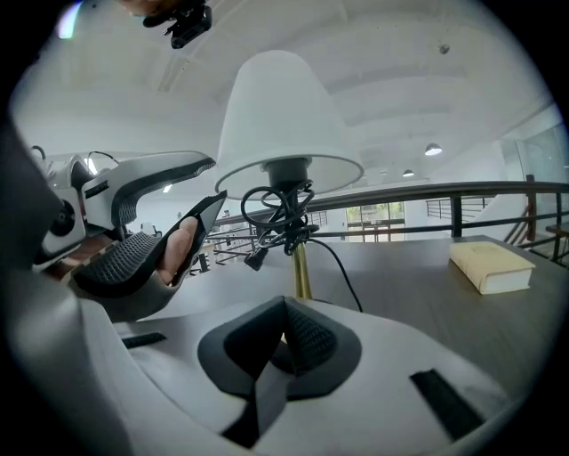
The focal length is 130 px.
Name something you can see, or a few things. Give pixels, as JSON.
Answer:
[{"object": "pale book", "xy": [492, 266]}, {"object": "brass stem", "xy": [302, 272]}, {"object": "cord", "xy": [279, 217]}]

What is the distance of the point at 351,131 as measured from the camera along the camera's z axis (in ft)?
11.598
